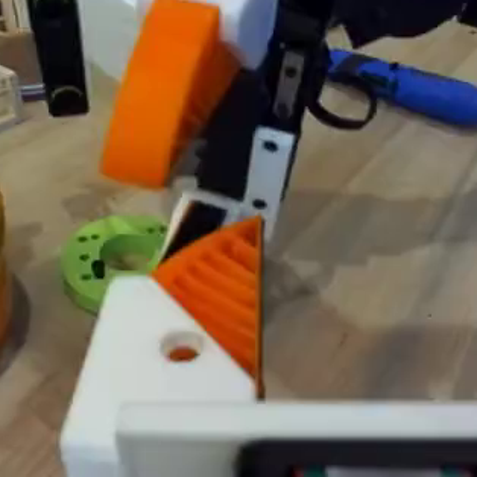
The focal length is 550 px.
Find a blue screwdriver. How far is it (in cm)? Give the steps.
Location: (442, 97)
Edges: (413, 110), (423, 72)
Size in pixels = sqrt((423 - 413)**2 + (110 - 72)**2) = 39 px
Real size ~ 4.2 cm
Distance = focal length * real size / size in pixels = 550 * 4.2 / 39 = 59.2 cm
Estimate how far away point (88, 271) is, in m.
0.365
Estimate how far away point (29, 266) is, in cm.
39.1
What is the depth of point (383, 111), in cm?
62.9
